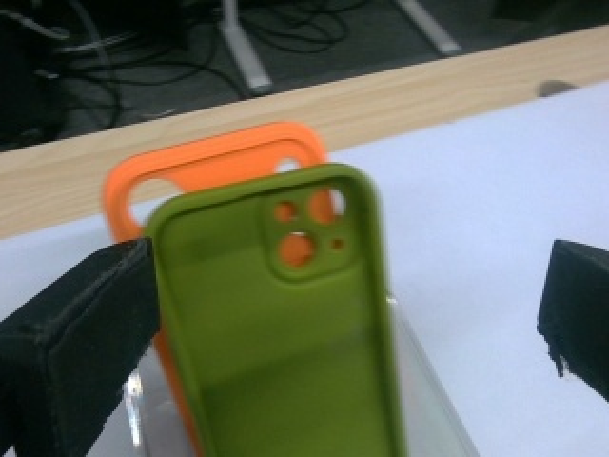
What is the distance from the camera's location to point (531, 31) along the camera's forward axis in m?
1.41

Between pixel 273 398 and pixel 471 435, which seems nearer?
pixel 273 398

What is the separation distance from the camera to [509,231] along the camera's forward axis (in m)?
0.27

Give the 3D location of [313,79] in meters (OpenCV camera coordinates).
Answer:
(0.030, -0.513, 1.417)

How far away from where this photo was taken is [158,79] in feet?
4.51

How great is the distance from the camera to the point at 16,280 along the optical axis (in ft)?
0.78

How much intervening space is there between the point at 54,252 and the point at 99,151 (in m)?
0.10

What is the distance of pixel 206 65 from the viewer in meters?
1.42

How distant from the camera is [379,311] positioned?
0.502ft

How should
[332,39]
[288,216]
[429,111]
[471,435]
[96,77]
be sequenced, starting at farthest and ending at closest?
[332,39] → [96,77] → [429,111] → [471,435] → [288,216]

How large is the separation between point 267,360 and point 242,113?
0.25 m

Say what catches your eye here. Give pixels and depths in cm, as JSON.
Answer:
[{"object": "green case", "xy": [284, 322], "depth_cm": 14.8}, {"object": "orange case", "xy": [195, 176], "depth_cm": 13.6}]

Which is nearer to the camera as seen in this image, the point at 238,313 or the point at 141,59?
the point at 238,313

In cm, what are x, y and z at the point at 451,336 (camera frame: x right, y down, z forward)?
(8.3, 6.1, 23.0)

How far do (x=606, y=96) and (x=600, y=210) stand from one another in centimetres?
13.8

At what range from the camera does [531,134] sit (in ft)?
1.06

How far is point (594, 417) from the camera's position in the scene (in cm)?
21.0

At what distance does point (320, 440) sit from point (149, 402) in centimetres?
9.5
